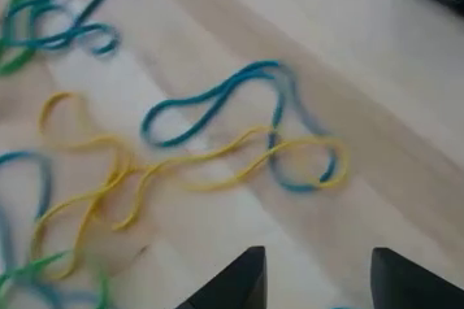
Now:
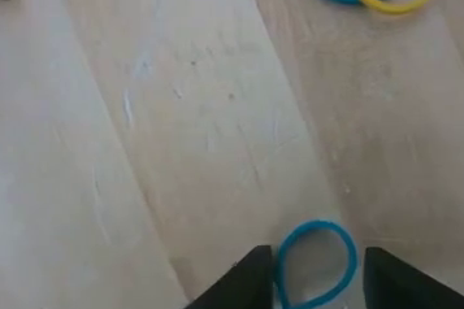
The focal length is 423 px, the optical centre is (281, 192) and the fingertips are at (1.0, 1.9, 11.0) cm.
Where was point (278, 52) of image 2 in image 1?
[282, 226]
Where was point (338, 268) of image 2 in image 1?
out of view
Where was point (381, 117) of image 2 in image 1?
[344, 236]
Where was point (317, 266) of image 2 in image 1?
out of view
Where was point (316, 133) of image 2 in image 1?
[314, 257]
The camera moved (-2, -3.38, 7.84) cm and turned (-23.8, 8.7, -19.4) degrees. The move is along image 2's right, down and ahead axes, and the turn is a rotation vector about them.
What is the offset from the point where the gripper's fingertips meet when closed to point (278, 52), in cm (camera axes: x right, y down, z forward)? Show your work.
Match in image 1: (282, 226)
Lens distortion: small
Without the rotation = (282, 226) rotated by (23.8, -8.7, 19.4) degrees = (235, 34)
Parallax in x = 235 - 278 = -43 px
Pixels from centre = 235 - 281 = -46 px
Depth = (focal length · move right - pixels from centre · move ahead) / parallax = (423 · (-2) - (-46) · 7.84) / (-43) = (-846 - (-360.64)) / (-43) = -485.36 / (-43) = 11.3 cm
Right of the camera = (x - centre x) · depth / focal length = (278 - 281) · 11.3 / 423 = -0.1 cm
Down from the camera = (y - centre y) · depth / focal length = (52 - 192) · 11.3 / 423 = -3.7 cm
Offset = (right, down, depth) - fingertips = (-0.1, -3.7, 11.3) - (1.0, 1.9, 11.0) = (-1.1, -5.6, 0.3) cm
Between the fingers? no
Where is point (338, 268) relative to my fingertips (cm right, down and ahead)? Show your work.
Match in image 1: out of view, so can't triangulate
Depth by eye ≈ 11.0 cm
Right of the camera = (x - centre x) · depth / focal length = (338 - 281) · 11.0 / 423 = 1.5 cm
Down from the camera = (y - centre y) · depth / focal length = (268 - 192) · 11.0 / 423 = 2.0 cm
Offset = (right, down, depth) - fingertips = (1.5, 2.0, 11.0) - (1.0, 1.9, 11.0) = (0.5, 0.1, 0.0) cm
Between the fingers? yes
